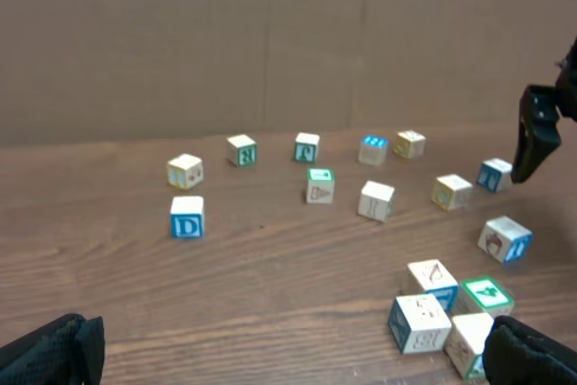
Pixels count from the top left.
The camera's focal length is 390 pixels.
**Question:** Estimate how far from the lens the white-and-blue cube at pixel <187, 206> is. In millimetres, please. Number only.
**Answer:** 378

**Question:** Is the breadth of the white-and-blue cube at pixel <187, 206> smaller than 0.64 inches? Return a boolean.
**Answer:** false

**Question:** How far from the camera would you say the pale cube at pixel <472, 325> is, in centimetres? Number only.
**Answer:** 26.8

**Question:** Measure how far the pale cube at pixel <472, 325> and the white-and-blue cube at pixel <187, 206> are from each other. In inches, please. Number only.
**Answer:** 10.4

